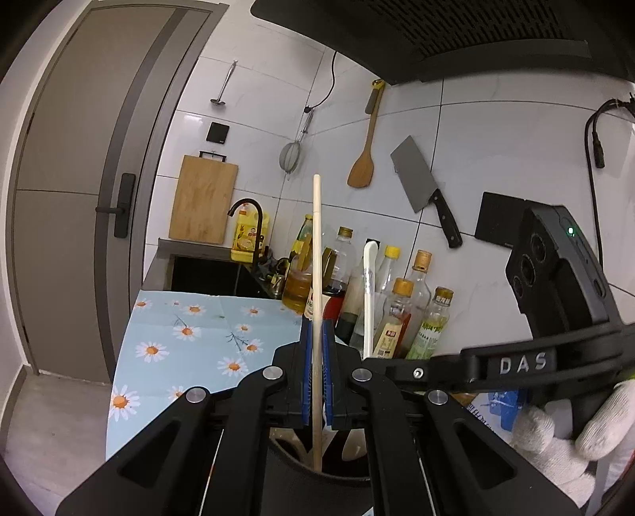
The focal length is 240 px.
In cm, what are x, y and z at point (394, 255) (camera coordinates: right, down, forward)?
(15.2, -1.9, 48.0)

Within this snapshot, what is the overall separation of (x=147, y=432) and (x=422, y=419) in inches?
3.28

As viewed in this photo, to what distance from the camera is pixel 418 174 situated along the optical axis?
19.10 inches

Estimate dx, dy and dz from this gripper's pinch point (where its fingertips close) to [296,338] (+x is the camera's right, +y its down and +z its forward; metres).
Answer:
(-0.050, 0.128, 0.397)

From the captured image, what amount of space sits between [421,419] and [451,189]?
476mm

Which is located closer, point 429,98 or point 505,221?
point 505,221

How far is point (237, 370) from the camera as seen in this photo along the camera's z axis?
36.3cm

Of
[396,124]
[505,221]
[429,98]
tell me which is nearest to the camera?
[505,221]

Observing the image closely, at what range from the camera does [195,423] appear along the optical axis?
5.3 centimetres

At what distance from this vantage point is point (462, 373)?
0.264ft

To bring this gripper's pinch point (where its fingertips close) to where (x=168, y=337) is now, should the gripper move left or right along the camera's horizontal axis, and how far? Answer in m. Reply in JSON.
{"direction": "left", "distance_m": 0.282}

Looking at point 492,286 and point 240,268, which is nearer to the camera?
point 492,286

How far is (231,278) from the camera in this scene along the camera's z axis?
103.7 centimetres

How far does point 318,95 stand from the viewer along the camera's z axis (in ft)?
3.105

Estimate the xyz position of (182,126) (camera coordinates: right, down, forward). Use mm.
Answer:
(-586, -597, 811)

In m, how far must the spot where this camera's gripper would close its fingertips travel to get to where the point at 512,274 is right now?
0.149

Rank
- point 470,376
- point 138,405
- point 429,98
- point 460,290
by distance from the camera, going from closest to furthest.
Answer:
point 470,376 → point 138,405 → point 460,290 → point 429,98

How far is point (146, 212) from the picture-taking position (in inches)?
33.61

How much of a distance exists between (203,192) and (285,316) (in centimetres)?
67.9

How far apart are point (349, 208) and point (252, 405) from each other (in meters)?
0.677

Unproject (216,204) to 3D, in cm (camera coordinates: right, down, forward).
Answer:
(-44.9, -26.6, 98.5)

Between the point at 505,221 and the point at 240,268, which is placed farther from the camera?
the point at 240,268

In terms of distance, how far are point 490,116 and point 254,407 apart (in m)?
0.568

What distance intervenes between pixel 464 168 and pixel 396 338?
0.356 meters

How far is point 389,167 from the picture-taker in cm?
57.4

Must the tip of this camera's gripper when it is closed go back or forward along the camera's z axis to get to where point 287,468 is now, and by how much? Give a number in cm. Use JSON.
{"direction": "back", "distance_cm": 4.7}

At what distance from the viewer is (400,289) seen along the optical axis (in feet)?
1.307
